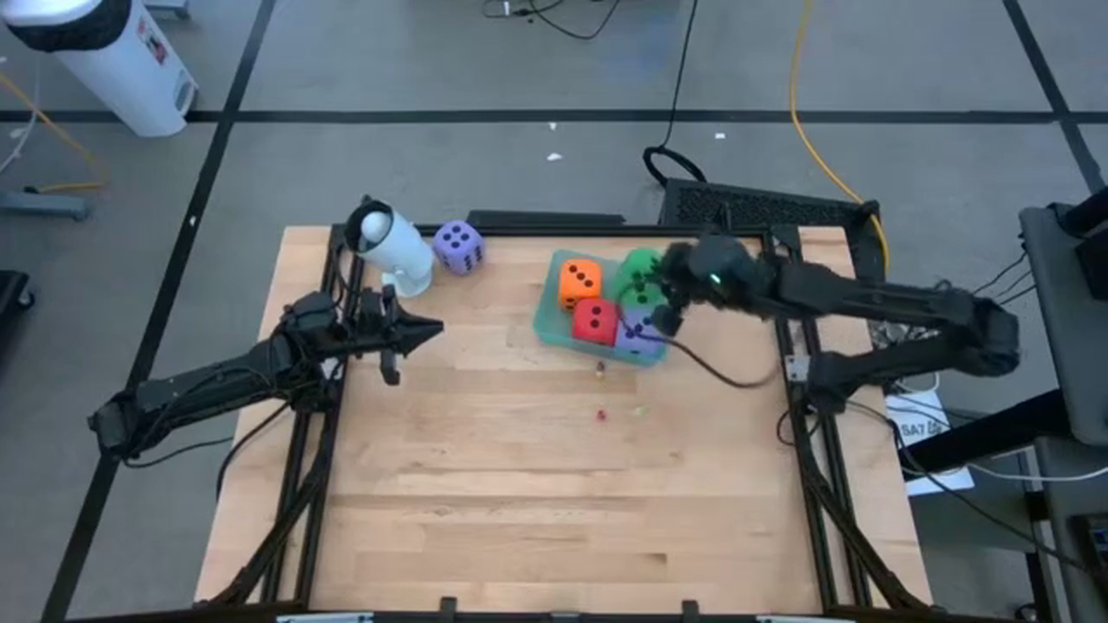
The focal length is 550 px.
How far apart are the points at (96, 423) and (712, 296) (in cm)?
90.9
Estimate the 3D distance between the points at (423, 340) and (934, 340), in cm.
75.8
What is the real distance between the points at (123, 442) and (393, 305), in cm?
42.4
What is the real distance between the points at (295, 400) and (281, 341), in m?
0.129
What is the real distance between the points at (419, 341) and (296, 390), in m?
0.217
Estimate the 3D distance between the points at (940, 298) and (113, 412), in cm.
113.5
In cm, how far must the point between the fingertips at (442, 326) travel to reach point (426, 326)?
2.6
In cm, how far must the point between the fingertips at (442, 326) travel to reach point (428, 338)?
3.0
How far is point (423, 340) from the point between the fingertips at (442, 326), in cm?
3.8
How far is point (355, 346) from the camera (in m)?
0.879
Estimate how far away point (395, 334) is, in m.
0.881
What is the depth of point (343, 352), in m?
0.882
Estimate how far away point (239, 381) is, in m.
0.833
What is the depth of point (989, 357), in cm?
66.3
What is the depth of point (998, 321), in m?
0.691
